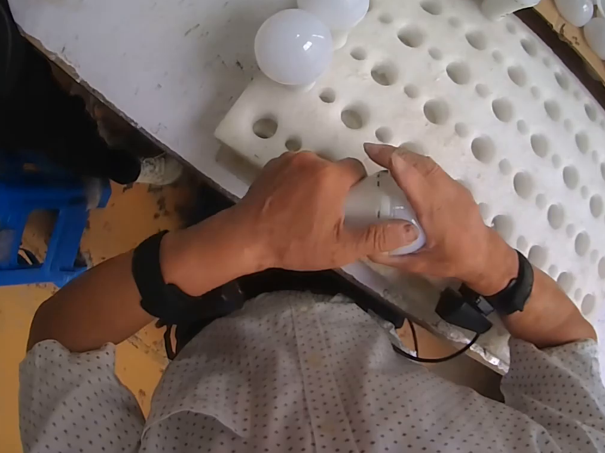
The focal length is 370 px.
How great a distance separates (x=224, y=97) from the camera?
410 mm

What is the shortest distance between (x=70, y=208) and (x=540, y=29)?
1.136m

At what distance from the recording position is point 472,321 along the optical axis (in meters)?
0.344

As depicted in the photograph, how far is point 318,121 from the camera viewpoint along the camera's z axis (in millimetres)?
346

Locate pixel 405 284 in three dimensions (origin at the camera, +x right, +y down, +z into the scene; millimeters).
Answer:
(122, 71, 424)

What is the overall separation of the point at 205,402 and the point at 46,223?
1.170 meters

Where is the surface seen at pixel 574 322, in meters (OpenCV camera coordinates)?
(0.289, 0.112, 0.306)

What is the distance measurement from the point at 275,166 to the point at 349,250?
0.082 metres

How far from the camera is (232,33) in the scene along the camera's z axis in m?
0.407

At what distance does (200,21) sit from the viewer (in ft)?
1.322

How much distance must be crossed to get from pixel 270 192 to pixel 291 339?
5.80 inches

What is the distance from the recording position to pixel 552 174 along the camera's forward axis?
38.3cm

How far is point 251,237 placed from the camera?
244 millimetres

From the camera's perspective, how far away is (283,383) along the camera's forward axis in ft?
0.843

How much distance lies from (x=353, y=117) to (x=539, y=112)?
9.73 inches

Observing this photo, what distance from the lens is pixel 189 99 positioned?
1.325 ft

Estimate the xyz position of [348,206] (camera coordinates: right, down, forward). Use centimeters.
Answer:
(3.3, -1.4, 25.8)
